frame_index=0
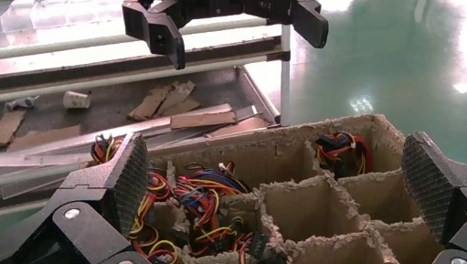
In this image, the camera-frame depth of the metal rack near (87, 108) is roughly 166 cm.
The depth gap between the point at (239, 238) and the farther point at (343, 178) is 7 cm.
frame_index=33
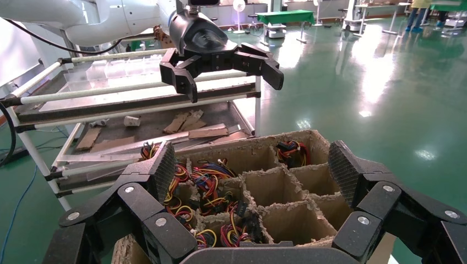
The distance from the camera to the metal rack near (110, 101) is 106 cm.
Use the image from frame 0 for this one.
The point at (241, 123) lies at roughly 150 cm from the camera.
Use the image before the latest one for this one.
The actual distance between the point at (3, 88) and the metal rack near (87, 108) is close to 60 cm.
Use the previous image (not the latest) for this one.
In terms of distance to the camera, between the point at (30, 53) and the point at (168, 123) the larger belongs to the point at (168, 123).
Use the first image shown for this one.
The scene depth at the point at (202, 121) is 151 cm.
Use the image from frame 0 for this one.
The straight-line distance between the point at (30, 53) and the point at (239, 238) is 83 cm.
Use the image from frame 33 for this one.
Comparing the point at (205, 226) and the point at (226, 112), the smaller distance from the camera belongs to the point at (205, 226).
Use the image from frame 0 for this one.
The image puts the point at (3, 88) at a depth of 106 cm.
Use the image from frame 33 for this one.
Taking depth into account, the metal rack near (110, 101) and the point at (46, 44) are 143 cm apart.
